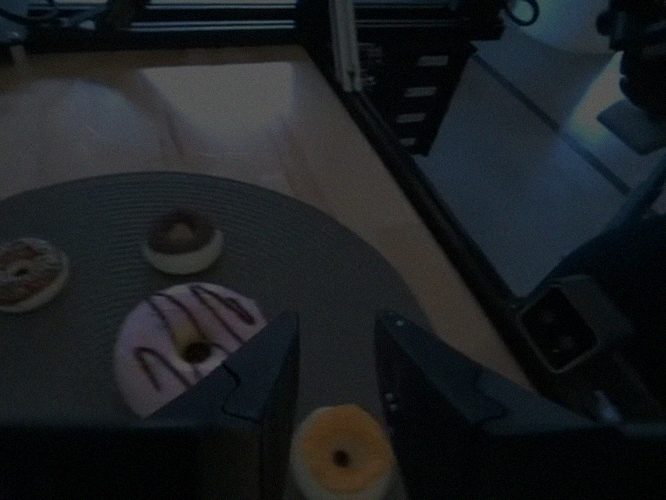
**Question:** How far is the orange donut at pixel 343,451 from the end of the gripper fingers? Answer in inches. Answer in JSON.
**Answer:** {"result_in": 4.5}

